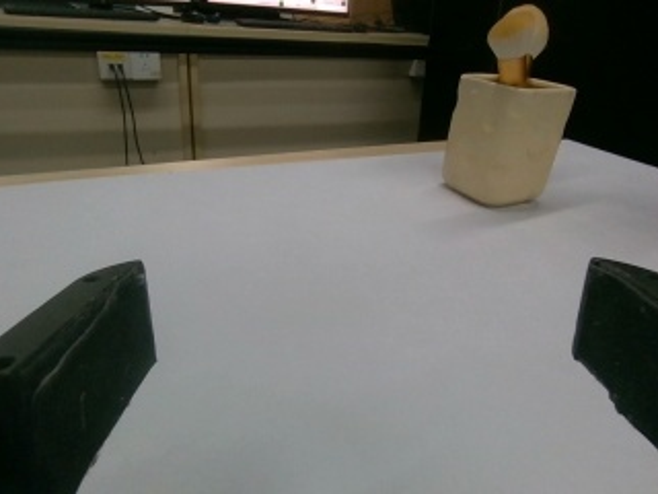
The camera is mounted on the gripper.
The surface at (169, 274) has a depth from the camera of 28.3 cm.
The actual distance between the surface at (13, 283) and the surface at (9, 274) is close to 1.1 cm.
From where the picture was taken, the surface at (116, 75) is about 129.3 cm away.
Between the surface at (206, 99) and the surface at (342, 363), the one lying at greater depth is the surface at (206, 99).
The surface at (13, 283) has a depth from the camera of 26.2 cm.
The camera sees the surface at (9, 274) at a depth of 26.9 cm.
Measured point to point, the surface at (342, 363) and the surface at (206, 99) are 144.5 cm apart.
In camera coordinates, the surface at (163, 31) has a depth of 106.6 cm.
